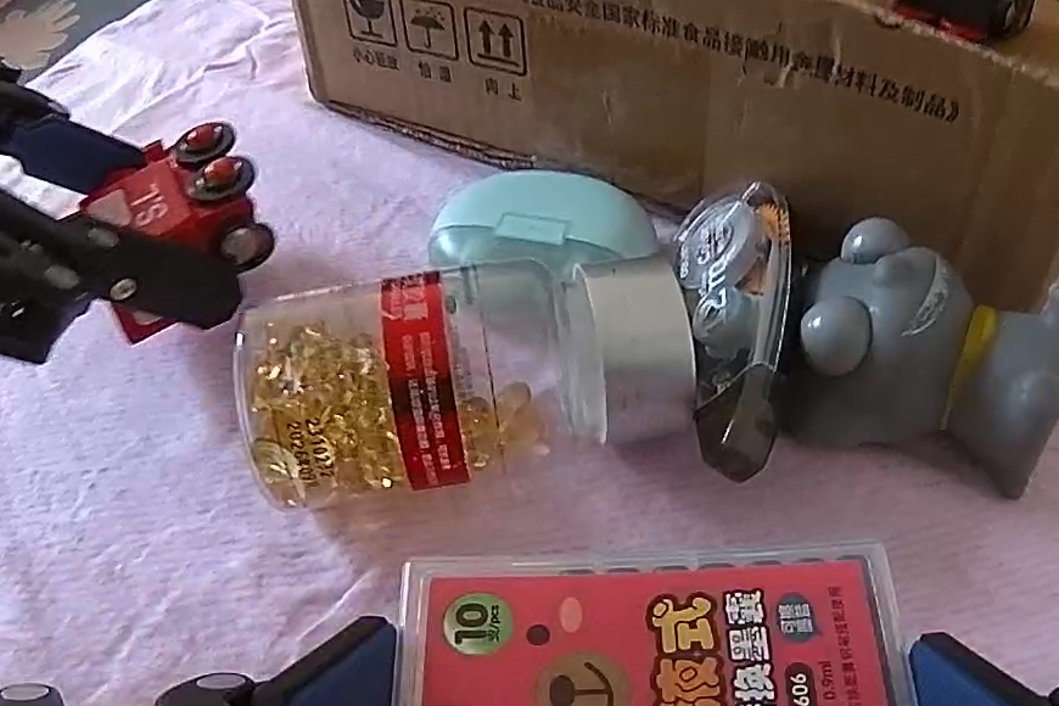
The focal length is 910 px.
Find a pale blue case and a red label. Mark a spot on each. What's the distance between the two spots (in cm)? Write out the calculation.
Pale blue case: pixel (539, 225), depth ≈ 22.2 cm
Red label: pixel (661, 687), depth ≈ 12.9 cm
Offset across the image ≈ 9.3 cm
Depth offset = 22.2 − 12.9 = 9.3 cm
Straight-line distance = √(offset across the image² + depth offset²) = √(9.3² + 9.3²) = 13.2 cm
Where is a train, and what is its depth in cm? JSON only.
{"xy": [181, 201], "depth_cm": 20.0}
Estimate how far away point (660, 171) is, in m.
0.244
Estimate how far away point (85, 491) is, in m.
0.193
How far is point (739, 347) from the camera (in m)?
0.186
